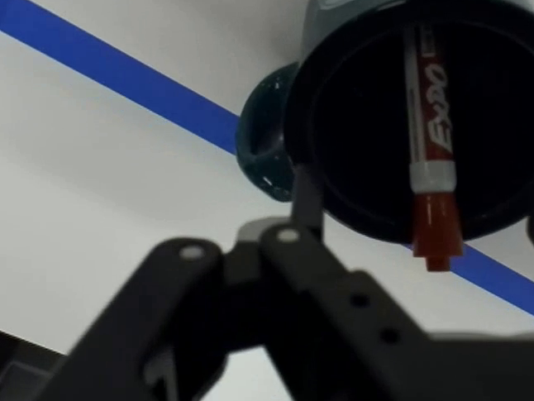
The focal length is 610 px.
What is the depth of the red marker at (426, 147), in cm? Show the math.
True size ≈ 1.5 cm
Endpoints: (410, 148), (452, 146)
Size in the image = √((452 - 410)² + (148 - 146)²) = 42 px
Depth = focal length × true size / size in the image = 610 × 1.5 / 42 = 21.8 cm
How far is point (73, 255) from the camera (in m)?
0.382
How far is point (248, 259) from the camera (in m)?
0.123
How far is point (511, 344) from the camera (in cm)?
9.5
